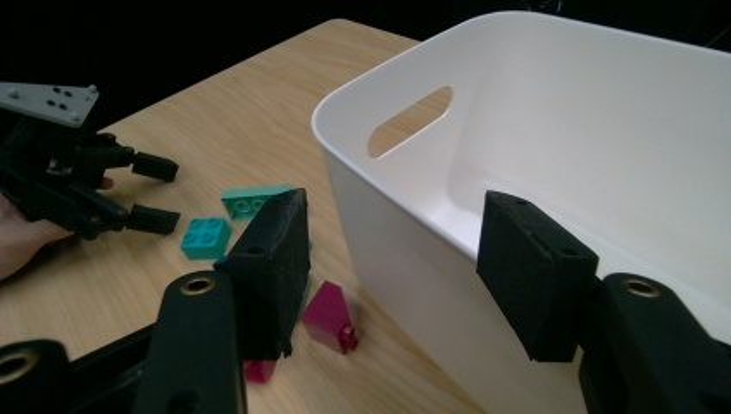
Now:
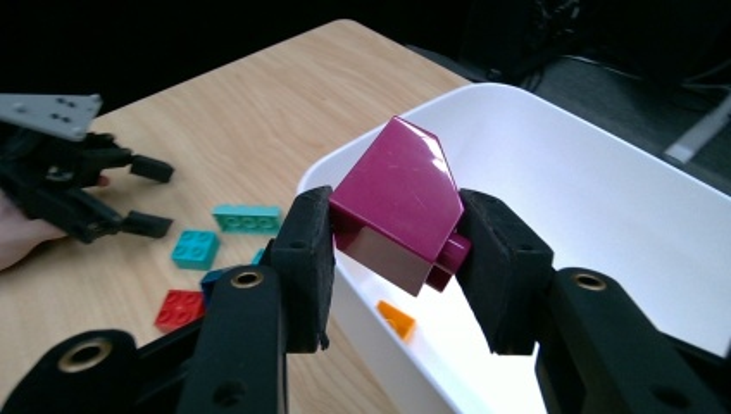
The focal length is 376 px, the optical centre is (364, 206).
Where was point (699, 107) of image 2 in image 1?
hidden
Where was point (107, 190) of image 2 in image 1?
[111, 192]
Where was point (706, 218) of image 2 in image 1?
out of view
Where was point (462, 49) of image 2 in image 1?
hidden
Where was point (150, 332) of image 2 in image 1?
hidden
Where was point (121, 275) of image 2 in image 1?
[129, 273]
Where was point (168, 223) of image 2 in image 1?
[175, 217]
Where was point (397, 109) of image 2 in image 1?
hidden
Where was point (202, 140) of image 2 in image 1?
[204, 139]
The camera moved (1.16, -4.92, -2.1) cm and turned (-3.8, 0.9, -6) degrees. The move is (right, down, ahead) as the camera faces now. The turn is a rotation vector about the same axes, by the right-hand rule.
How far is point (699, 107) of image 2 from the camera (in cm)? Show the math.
Same point in image 1: hidden, so can't triangulate
Depth by eye: about 149.6 cm
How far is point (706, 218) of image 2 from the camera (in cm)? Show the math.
Same point in image 1: out of view, so can't triangulate
Depth by eye: about 20.3 cm
